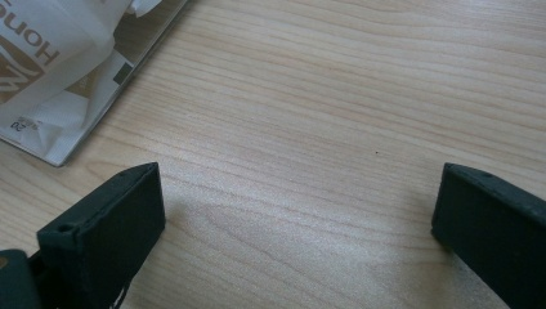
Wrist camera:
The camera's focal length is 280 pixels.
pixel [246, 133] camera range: 11.3 cm
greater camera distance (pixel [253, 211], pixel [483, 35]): Pixel [483, 35]
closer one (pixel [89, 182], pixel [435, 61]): Pixel [89, 182]
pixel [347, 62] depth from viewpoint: 12.7 cm
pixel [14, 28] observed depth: 8.4 cm
